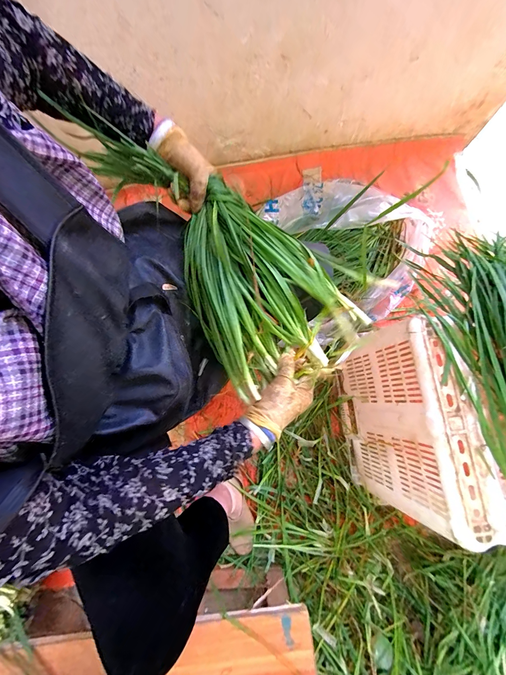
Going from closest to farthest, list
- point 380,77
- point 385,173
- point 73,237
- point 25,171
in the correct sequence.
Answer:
1. point 25,171
2. point 73,237
3. point 380,77
4. point 385,173

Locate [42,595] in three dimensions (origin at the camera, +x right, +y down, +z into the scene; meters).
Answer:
(-0.506, 0.620, 0.655)

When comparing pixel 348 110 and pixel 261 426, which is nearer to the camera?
pixel 261 426

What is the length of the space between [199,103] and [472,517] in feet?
3.27

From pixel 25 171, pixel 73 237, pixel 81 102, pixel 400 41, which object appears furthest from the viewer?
pixel 400 41

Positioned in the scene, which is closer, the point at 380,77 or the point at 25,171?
the point at 25,171

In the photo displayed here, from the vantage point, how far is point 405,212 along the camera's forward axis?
691mm

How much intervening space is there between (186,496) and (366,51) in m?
0.95

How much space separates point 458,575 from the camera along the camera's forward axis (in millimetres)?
652

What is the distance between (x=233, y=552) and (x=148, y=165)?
0.86m

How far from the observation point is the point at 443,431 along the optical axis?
0.45 m

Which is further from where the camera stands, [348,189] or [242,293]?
[348,189]

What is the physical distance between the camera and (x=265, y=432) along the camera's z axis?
1.151 feet

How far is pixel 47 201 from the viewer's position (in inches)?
8.13

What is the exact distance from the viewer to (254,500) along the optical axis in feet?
2.24

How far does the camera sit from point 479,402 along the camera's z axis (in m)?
0.46

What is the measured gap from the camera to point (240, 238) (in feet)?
1.35

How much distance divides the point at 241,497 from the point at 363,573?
34.3 cm

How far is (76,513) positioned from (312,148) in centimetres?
101.2

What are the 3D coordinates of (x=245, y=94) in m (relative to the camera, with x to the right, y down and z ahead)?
(-0.019, -0.597, 0.671)

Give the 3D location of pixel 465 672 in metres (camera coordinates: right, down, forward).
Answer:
(0.438, 0.690, 0.563)

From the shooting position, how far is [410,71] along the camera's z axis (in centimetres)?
68.3

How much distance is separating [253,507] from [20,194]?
0.76 metres
